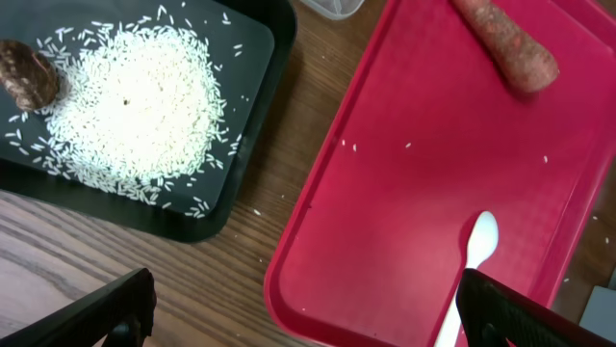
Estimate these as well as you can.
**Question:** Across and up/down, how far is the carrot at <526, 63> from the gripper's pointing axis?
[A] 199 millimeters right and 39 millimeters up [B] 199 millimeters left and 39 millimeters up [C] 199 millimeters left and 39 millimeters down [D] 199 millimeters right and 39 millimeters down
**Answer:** A

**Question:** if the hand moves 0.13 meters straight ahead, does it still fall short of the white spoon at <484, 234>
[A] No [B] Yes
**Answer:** B

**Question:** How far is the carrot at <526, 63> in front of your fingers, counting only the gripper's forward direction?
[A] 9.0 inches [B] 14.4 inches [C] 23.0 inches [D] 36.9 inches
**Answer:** A

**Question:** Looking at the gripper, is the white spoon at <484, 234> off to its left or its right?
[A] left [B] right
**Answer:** B

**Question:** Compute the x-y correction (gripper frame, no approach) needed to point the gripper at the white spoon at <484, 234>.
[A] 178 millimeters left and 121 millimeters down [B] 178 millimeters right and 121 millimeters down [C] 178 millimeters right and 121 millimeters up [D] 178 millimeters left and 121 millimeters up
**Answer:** B

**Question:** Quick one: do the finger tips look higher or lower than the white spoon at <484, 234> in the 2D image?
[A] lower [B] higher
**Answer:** A

